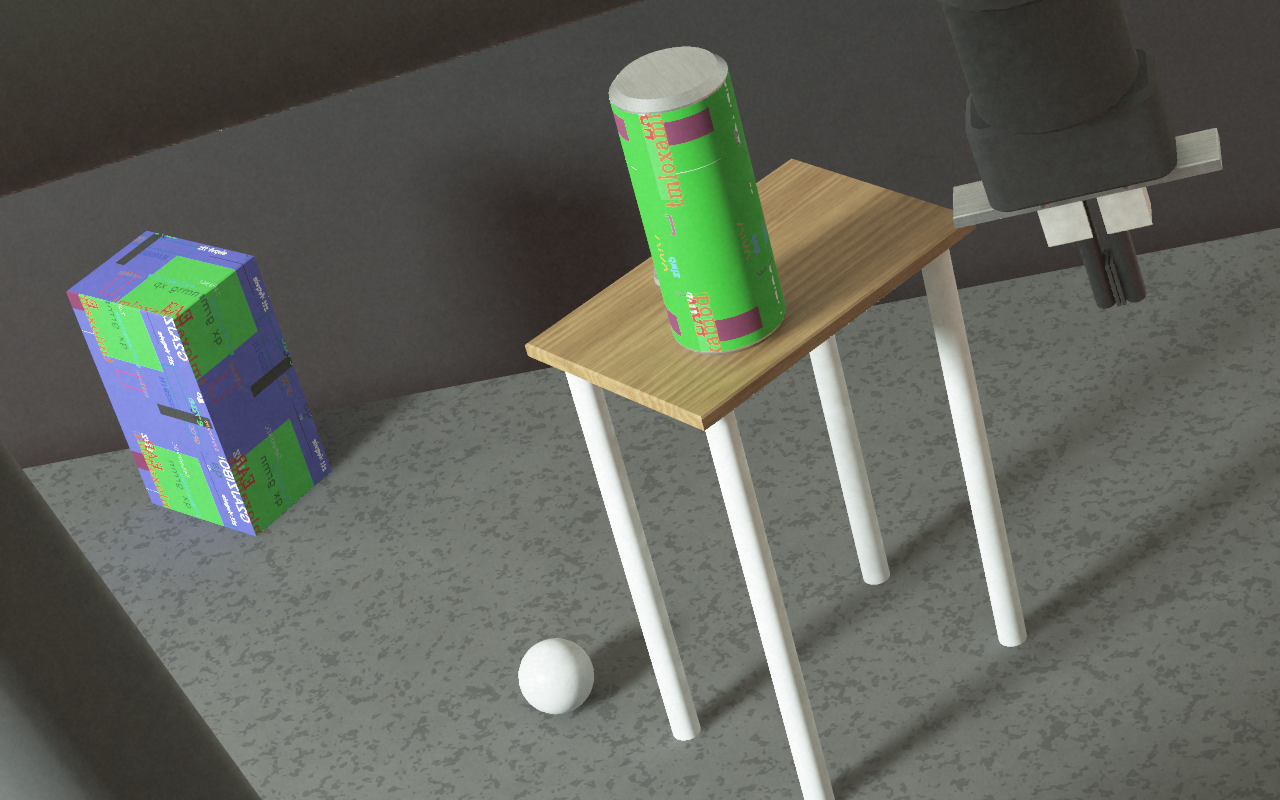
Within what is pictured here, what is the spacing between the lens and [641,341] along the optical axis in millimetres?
1314

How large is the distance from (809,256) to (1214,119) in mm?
675

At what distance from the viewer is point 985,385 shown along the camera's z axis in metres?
1.664

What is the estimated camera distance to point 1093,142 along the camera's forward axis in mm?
1128

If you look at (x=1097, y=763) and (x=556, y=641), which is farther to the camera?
(x=556, y=641)

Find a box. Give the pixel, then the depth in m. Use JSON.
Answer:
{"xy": [201, 380], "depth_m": 1.649}

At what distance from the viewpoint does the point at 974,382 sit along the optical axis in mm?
1382

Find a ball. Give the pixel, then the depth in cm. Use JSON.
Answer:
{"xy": [556, 676], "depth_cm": 148.3}

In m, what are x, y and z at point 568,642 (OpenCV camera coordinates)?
(-0.038, 0.127, 1.498)

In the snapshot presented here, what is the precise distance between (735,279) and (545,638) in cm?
36.6

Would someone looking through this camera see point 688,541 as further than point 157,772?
Yes

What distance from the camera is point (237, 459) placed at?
1684 millimetres

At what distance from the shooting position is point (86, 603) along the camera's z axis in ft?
3.125

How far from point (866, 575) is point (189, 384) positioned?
41.4cm

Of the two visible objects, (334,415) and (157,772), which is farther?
(334,415)

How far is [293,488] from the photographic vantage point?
5.662ft

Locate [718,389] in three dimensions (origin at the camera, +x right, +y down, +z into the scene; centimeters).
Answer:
(3.5, -0.5, 126.7)

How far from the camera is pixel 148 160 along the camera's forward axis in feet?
6.404

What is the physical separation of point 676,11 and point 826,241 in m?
0.571
